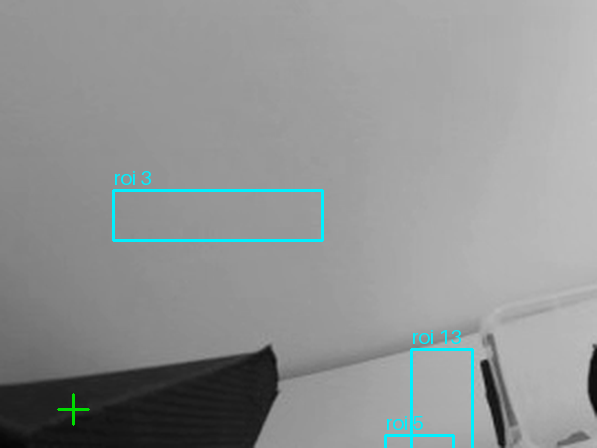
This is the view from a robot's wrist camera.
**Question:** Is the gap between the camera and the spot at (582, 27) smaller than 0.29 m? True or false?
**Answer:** false

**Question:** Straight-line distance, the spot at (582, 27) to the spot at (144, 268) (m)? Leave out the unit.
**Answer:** 0.690

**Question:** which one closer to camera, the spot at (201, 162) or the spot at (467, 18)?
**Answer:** spot at (467, 18)

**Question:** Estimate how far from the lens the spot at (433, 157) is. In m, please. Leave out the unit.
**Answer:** 0.620

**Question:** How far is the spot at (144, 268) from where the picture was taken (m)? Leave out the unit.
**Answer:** 0.702

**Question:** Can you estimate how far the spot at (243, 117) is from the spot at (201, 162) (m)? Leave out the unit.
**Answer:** 0.080

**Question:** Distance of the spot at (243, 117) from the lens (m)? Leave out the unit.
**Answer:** 0.624

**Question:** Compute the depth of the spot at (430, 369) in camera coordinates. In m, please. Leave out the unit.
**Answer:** 0.634

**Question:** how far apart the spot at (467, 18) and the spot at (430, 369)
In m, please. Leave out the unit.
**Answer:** 0.462

